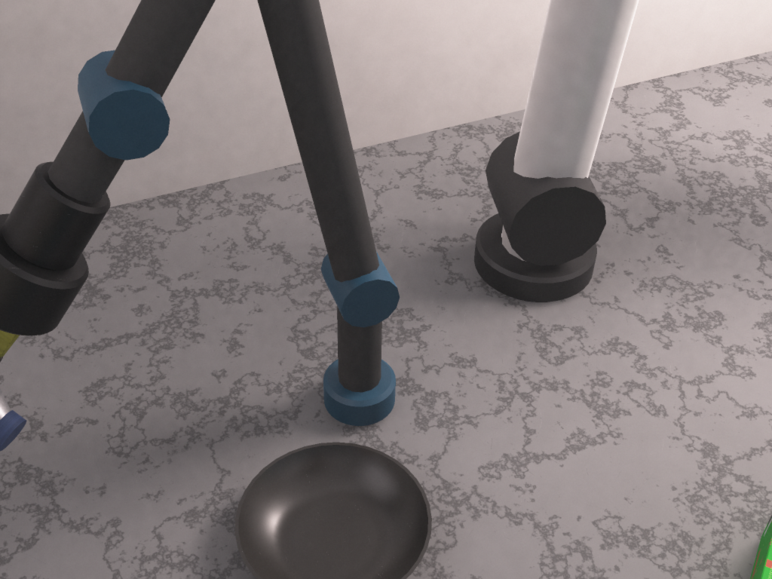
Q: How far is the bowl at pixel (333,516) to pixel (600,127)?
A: That's roughly 45.7 centimetres.
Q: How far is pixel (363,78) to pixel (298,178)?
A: That's roughly 14.9 centimetres.
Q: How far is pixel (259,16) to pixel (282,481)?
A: That's roughly 54.3 centimetres.
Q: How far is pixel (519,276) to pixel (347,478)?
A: That's roughly 30.9 centimetres.
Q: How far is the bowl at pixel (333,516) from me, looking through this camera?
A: Estimated at 82.9 centimetres.
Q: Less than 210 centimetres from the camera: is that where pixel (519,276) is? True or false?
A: true
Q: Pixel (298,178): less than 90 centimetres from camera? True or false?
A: false
